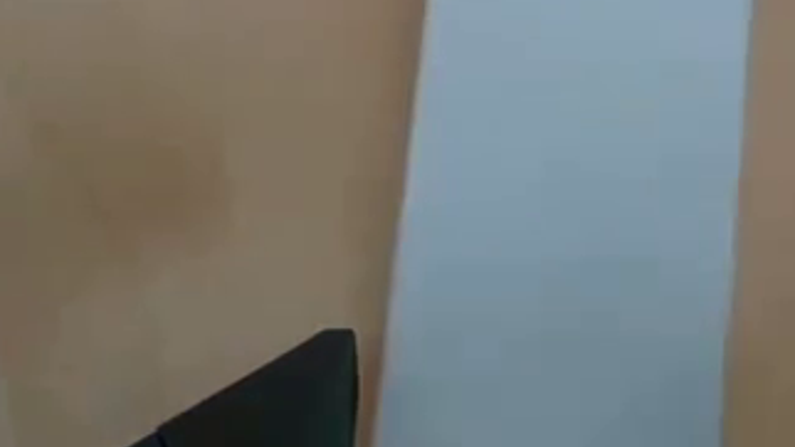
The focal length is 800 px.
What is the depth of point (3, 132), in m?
0.143
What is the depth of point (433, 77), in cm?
14.1
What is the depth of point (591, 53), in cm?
14.3
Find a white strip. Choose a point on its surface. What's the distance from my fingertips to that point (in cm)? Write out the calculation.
Where the fingertips would meet: at (586, 367), depth ≈ 10.9 cm
White strip: at (546, 433), depth ≈ 13.3 cm
Ahead = object depth - fingertip depth = 13.3 - 10.9 = 2.4 cm
Right of the fingertips ≈ -0.4 cm
Down from the fingertips ≈ 1.5 cm
Total distance = √(ahead² + right² + down²) = √(2.4² + (-0.4)² + 1.5²) = 2.9 cm
